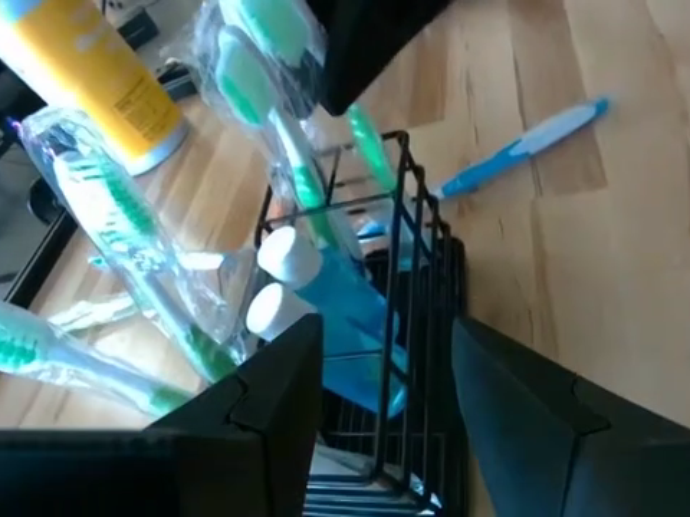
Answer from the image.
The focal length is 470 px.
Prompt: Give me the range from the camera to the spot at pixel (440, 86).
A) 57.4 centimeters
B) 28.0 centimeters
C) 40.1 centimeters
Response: C

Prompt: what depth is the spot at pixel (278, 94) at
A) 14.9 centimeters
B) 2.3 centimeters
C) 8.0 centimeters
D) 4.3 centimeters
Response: A

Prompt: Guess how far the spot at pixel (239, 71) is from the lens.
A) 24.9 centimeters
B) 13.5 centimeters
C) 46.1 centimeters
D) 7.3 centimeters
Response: B

